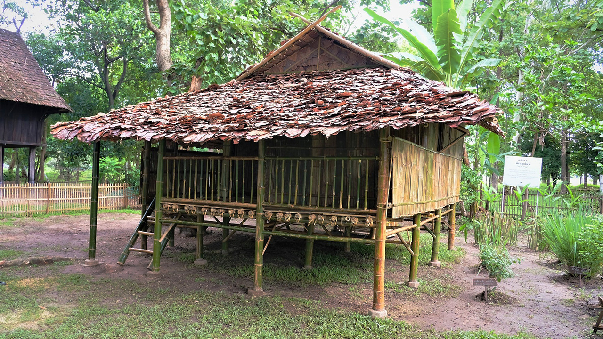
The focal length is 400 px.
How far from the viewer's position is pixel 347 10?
1841 cm

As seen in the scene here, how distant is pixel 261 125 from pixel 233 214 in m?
1.84

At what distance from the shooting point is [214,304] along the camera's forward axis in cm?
629

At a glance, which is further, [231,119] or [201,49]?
[201,49]

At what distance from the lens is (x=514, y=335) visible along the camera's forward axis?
17.7 ft

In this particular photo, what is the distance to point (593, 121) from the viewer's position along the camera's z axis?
1190 cm

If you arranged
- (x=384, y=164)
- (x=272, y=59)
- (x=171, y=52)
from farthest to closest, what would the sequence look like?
(x=171, y=52), (x=272, y=59), (x=384, y=164)

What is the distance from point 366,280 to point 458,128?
3.53 m

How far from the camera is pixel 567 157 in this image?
26.5 meters

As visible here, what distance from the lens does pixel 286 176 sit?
737 cm

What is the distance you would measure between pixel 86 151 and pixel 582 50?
23.5 metres

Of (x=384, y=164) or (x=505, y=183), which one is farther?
(x=505, y=183)

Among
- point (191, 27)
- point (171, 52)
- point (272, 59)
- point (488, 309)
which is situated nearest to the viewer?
point (488, 309)

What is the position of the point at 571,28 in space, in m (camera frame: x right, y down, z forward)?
(9.76, -5.10, 14.53)

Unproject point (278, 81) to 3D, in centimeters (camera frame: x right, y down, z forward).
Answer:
(-49, -184, 841)

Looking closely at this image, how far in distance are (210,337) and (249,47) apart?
9.53 metres

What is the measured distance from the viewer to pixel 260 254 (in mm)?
6637

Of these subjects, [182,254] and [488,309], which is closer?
[488,309]

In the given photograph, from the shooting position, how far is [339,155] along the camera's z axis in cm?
712

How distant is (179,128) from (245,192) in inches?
109

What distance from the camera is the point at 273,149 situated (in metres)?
7.56

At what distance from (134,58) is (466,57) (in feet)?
58.6

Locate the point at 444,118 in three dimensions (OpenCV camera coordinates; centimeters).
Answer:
(170, -60, 479)
